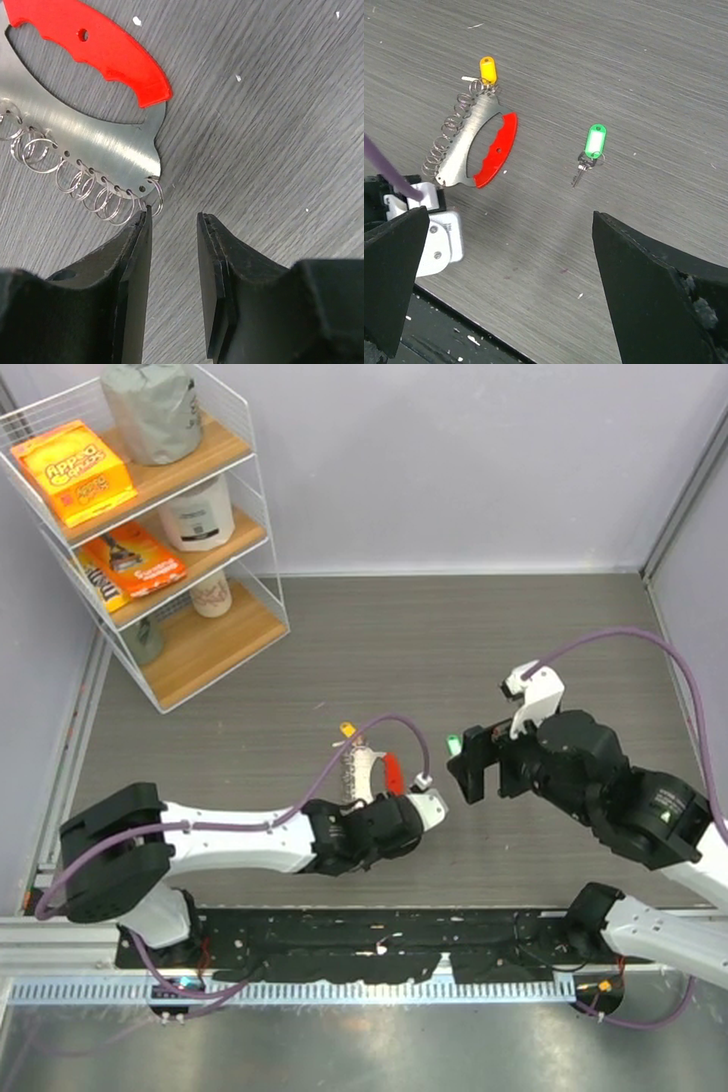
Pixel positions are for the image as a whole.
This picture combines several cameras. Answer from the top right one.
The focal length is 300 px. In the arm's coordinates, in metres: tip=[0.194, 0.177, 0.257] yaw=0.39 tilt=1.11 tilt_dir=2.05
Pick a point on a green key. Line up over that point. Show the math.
Green key: pixel (596, 142)
Going straight down, the gripper lands at: (544, 237)
Offset right in the image: about 0.072 m
Offset up in the image: about 0.124 m
Image right, in the arm's axes = (cos(yaw), sin(yaw)) = (cos(0.39), sin(0.39)) = (0.925, 0.380)
Image up, in the arm's axes = (-sin(yaw), cos(yaw)) = (-0.380, 0.925)
Move = offset right * image right + offset up * image up = 0.072 * (0.925, 0.380) + 0.124 * (-0.380, 0.925) = (0.019, 0.142) m
New position = tip + move = (0.194, 0.177) + (0.019, 0.142) = (0.213, 0.319) m
Length of the move = sqrt(0.019^2 + 0.142^2) = 0.143 m
Already lined up (within 0.02 m)? 0.143 >= 0.02, so no
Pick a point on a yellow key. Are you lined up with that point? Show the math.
Yellow key: pixel (488, 70)
Going straight down, the gripper lands at: (544, 237)
Offset right in the image: about -0.076 m
Offset up in the image: about 0.239 m
Image right, in the arm's axes = (cos(yaw), sin(yaw)) = (cos(0.39), sin(0.39)) = (0.925, 0.380)
Image up, in the arm's axes = (-sin(yaw), cos(yaw)) = (-0.380, 0.925)
Move = offset right * image right + offset up * image up = -0.076 * (0.925, 0.380) + 0.239 * (-0.380, 0.925) = (-0.161, 0.192) m
New position = tip + move = (0.194, 0.177) + (-0.161, 0.192) = (0.033, 0.369) m
Length of the move = sqrt((-0.161)^2 + 0.192^2) = 0.251 m
Lined up (within 0.02 m)? 0.251 >= 0.02, so no
